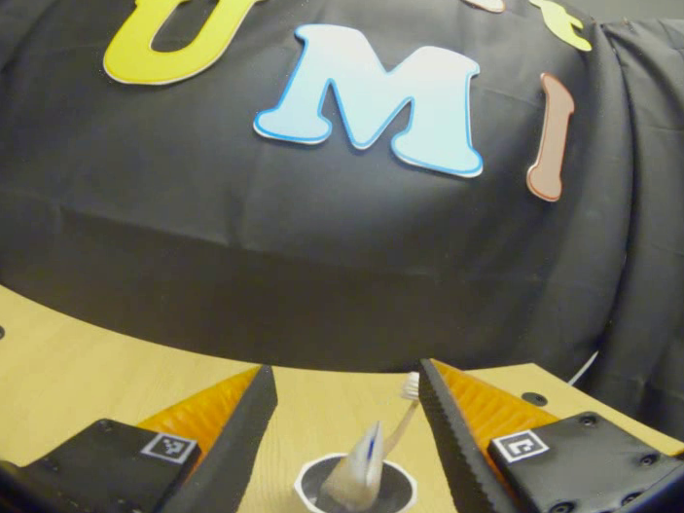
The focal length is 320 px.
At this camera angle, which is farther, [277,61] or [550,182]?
[550,182]

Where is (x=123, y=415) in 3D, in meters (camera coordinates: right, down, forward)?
(-0.262, 0.226, 0.261)

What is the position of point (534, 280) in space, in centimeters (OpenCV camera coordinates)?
(43.6, 7.2, 61.1)

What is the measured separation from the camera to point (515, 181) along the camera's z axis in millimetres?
570

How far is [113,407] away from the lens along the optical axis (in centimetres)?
26.5

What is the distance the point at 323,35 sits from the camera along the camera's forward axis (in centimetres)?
47.2

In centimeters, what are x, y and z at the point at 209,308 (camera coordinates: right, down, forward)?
(-21.8, 10.0, 47.8)

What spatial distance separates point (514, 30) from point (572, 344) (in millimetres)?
1020

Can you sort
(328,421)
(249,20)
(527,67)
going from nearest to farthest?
(328,421) → (249,20) → (527,67)

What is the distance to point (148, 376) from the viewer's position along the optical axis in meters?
0.361

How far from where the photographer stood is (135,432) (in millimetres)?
65

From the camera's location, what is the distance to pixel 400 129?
51.5 centimetres

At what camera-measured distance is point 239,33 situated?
442mm

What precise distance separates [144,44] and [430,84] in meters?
0.612

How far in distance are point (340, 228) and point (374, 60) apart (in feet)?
1.260

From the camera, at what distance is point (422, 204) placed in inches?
20.88

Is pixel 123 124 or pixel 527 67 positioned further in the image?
pixel 527 67

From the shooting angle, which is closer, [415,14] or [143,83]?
[143,83]

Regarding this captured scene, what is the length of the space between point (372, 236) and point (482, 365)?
1.382 ft

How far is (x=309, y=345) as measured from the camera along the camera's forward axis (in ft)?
1.703

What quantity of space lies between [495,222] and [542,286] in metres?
0.233

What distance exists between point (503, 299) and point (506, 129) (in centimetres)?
41.4

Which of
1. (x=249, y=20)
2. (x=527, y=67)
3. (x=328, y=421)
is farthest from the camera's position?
(x=527, y=67)
